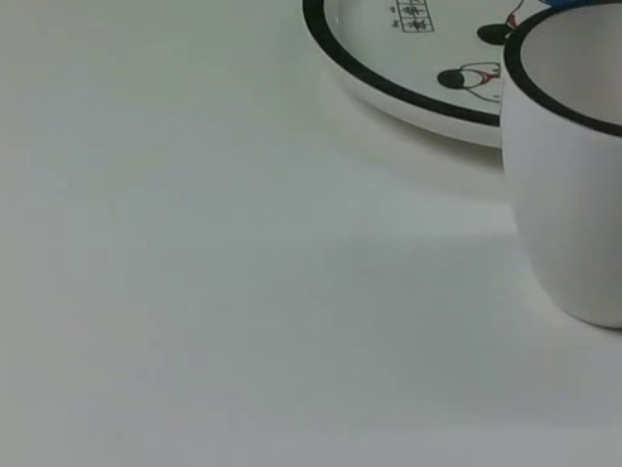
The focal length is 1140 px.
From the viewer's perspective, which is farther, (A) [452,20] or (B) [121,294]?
(A) [452,20]

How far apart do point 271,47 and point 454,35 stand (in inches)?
2.91

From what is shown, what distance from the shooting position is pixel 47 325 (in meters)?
0.33

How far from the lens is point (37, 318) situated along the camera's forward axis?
333 mm

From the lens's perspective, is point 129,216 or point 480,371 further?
point 129,216

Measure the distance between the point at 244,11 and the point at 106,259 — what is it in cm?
17.0

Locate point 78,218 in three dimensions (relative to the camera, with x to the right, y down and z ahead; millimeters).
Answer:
(-75, -5, 370)

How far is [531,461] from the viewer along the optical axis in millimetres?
288

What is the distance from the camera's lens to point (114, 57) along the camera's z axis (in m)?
0.45

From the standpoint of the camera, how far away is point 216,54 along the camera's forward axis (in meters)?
0.46

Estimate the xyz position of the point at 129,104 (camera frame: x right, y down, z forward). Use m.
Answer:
(-0.068, -0.048, 0.426)

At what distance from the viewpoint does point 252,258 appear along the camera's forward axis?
354 millimetres

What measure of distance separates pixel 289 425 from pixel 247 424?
0.01m

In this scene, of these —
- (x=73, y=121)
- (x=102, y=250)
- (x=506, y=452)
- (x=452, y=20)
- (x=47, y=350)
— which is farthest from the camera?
(x=452, y=20)

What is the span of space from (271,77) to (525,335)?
16.5 cm

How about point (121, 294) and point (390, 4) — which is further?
point (390, 4)

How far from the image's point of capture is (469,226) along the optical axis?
36.5 centimetres

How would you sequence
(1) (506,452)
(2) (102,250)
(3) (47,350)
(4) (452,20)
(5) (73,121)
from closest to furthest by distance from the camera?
(1) (506,452) < (3) (47,350) < (2) (102,250) < (5) (73,121) < (4) (452,20)

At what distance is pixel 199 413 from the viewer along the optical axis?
303 millimetres

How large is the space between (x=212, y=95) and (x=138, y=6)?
0.08m

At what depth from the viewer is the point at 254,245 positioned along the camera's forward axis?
14.11 inches

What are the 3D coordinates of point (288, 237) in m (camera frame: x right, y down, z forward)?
(-0.007, 0.001, 0.362)
